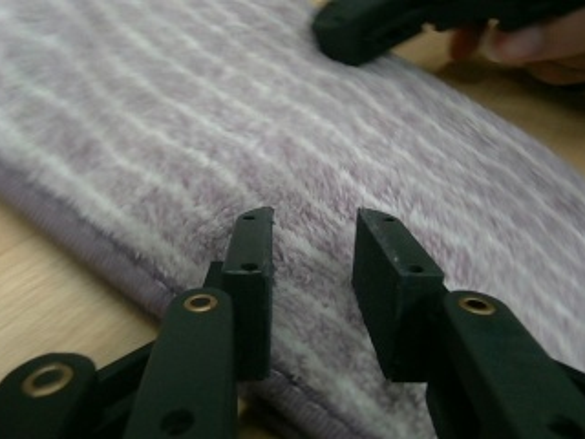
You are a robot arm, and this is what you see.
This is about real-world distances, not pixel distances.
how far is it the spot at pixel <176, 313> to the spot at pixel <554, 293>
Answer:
14.0 cm
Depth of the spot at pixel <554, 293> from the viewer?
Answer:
14.6 cm
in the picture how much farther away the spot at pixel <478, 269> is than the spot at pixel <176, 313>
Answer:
7.4 cm
